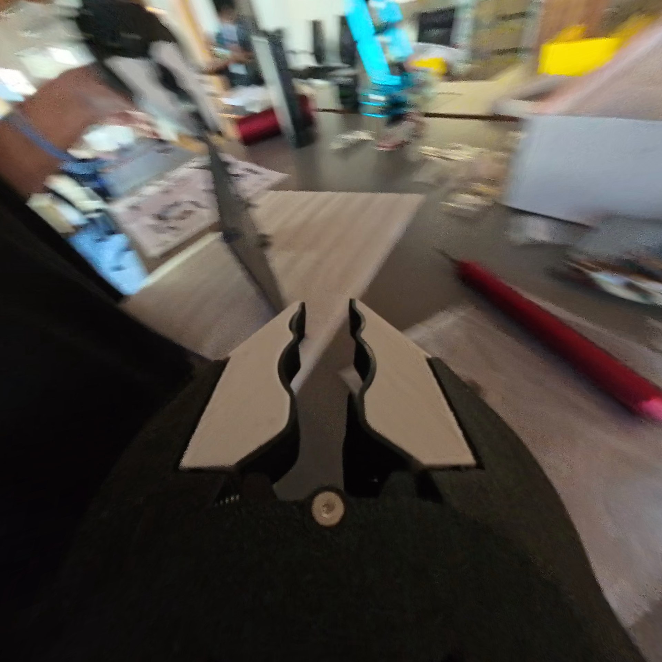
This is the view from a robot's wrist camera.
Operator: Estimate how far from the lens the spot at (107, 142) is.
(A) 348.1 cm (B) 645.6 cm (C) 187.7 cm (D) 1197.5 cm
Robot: A
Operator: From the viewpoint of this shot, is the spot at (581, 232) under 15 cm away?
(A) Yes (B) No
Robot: B
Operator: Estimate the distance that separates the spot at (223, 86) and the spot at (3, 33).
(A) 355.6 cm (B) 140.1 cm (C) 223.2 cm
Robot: A
